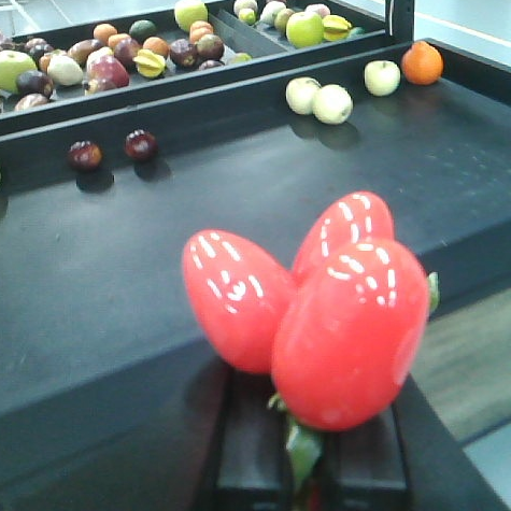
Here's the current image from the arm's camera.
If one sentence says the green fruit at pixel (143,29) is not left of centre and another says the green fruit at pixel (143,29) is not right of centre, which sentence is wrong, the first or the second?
the first
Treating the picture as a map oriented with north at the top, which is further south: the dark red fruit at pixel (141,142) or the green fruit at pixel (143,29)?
the dark red fruit
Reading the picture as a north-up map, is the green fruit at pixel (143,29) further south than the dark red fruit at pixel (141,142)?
no
